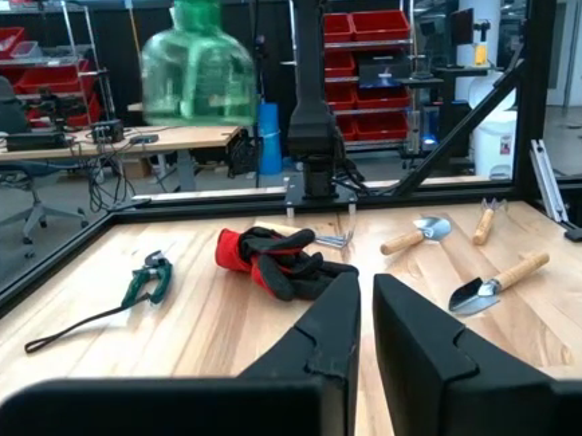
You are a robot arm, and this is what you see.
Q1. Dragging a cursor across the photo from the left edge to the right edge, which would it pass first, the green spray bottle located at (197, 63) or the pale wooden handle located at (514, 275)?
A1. the green spray bottle

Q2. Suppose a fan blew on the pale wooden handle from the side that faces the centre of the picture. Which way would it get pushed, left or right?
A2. right

